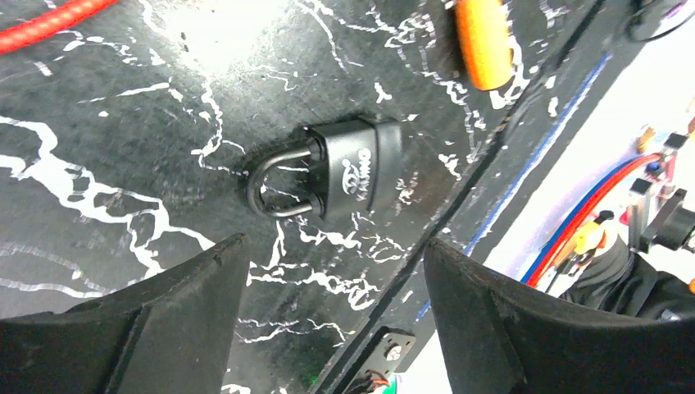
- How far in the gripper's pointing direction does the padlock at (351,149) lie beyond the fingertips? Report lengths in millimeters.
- 57 mm
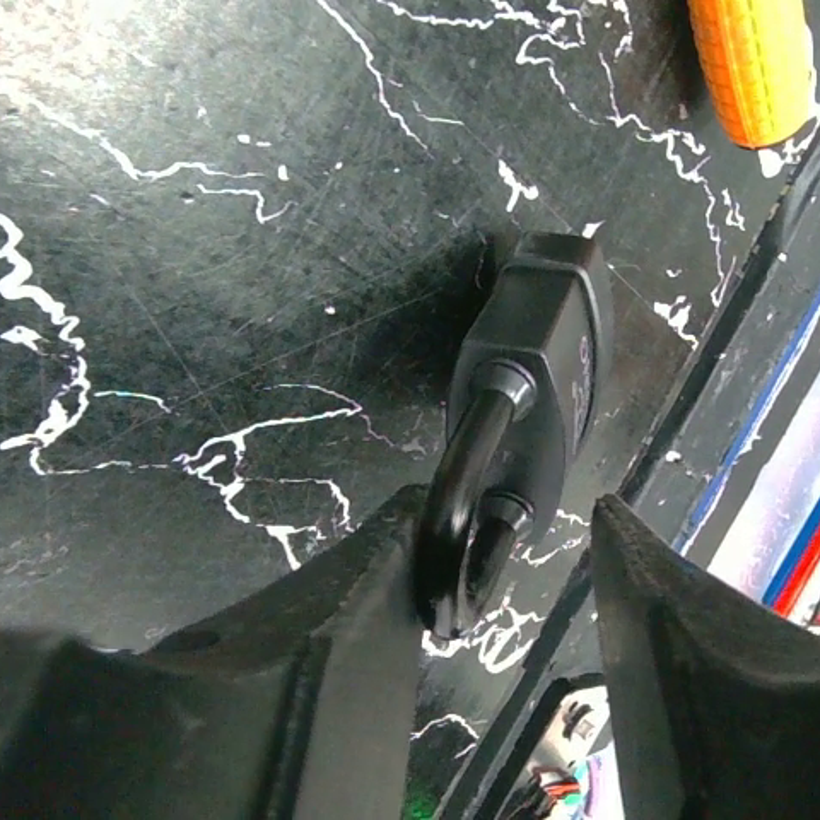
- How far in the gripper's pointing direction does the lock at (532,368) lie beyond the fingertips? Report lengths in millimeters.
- 18 mm
